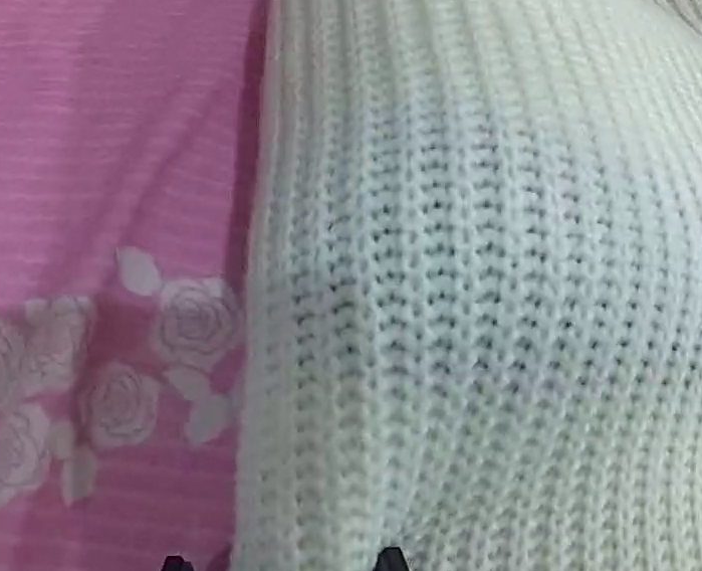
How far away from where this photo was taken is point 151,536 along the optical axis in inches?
4.65

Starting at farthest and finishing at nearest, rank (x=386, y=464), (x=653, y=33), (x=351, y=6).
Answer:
(x=653, y=33) > (x=351, y=6) > (x=386, y=464)

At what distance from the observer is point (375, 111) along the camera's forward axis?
0.117m

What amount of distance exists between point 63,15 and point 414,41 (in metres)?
0.131

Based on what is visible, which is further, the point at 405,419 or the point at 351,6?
the point at 351,6

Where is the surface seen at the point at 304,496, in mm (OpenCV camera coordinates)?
(-8, 37, 104)

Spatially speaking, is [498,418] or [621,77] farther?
[621,77]

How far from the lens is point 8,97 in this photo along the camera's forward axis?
6.33 inches

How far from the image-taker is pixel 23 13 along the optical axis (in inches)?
7.08

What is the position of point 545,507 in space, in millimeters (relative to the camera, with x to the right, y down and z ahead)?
(38, 41, 109)

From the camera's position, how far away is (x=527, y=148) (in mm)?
111

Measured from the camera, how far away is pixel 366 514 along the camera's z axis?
10.3 cm

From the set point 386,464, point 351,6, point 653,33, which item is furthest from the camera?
point 653,33

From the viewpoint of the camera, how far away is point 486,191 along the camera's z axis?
10.8 centimetres

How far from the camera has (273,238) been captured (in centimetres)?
11.9

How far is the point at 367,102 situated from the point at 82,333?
81 mm

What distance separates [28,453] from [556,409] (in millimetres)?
110

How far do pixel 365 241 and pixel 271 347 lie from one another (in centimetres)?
2.6

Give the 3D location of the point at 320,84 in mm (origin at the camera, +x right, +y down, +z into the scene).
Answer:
(-5, -43, 127)

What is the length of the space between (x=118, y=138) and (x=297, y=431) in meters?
0.103

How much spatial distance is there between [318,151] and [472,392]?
2.13 inches

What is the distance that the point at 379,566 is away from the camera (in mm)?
101

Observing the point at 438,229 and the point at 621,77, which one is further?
the point at 621,77
